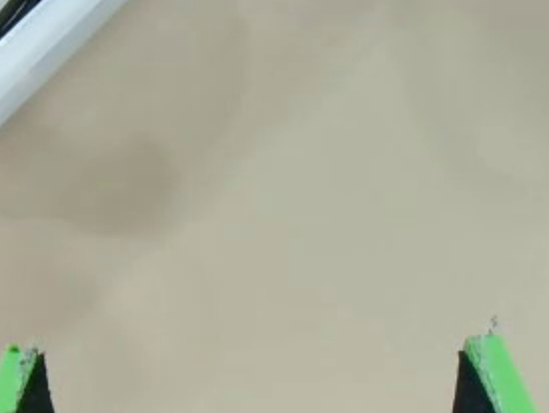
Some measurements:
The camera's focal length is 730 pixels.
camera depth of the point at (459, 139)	41 cm
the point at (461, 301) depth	41 cm
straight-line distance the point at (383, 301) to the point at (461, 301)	5 cm
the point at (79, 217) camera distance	38 cm
